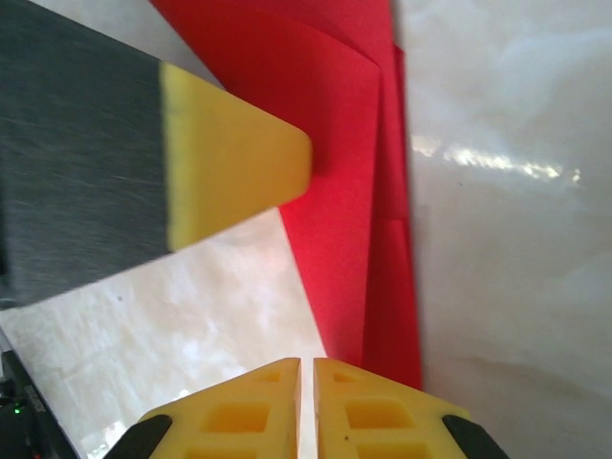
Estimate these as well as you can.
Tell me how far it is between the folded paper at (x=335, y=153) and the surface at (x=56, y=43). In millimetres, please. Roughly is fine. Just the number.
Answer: 62
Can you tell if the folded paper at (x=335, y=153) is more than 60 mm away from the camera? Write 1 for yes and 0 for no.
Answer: 1
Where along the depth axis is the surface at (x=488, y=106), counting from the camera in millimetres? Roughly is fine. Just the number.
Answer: 75
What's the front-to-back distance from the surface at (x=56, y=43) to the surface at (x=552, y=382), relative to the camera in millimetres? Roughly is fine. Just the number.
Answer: 21
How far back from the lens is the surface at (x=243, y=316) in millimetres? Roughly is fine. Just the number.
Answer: 135
